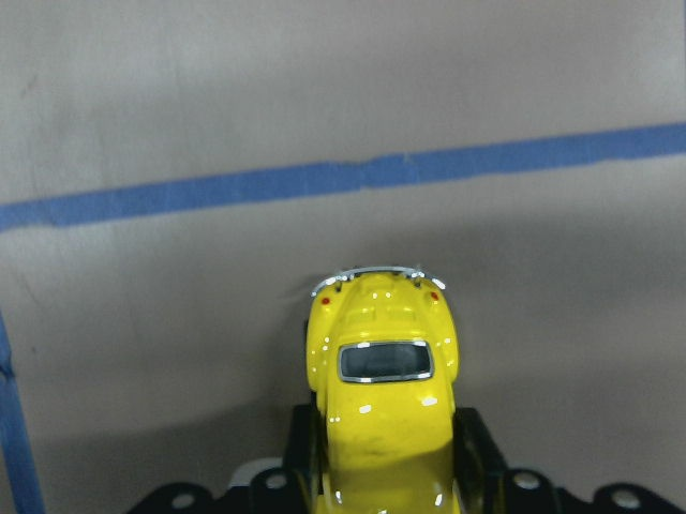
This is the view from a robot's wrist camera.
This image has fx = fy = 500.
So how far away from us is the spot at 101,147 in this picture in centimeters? around 16.7 centimetres
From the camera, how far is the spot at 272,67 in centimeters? around 16.6 centimetres
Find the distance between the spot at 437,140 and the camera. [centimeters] around 16.8 centimetres
